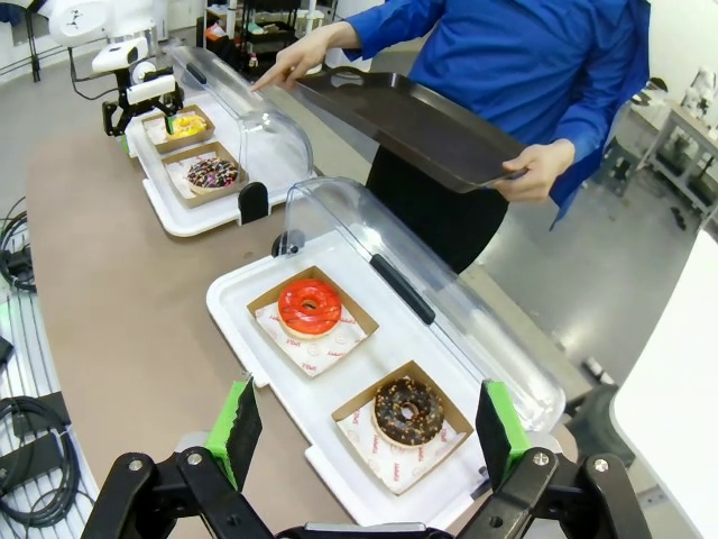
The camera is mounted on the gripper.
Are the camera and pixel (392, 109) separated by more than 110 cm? no
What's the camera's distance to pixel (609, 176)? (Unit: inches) 119.0 in
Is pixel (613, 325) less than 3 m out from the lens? yes
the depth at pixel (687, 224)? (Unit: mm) 3086 mm
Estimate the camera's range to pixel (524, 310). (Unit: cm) 194.7 cm
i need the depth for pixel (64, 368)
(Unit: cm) 45.9 cm
